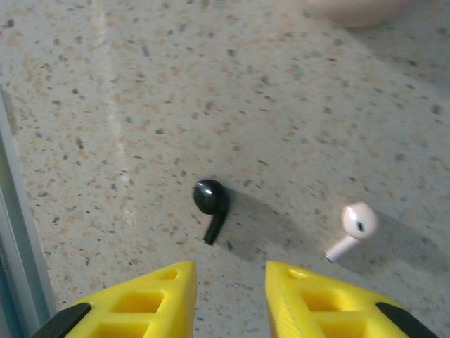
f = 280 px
### If a robot told to pick up whichever of the whitish-pink earbud at (351, 227) or the black earbud at (211, 203) is on the left grabbed the wrong one, which did it grab?
the whitish-pink earbud

### If this image had been mistakenly mirrored left-to-right, on which side of the black earbud at (211, 203) would the whitish-pink earbud at (351, 227) appear, right or left?
left

